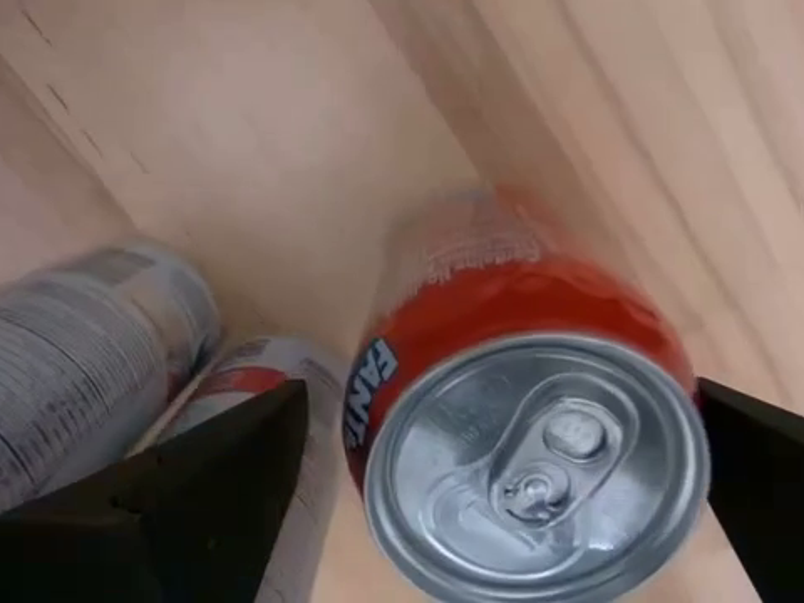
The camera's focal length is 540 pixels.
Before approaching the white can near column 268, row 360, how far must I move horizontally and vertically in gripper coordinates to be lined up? Left: 70 mm, down: 26 mm.
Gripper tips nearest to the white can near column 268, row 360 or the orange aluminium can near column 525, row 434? The orange aluminium can.
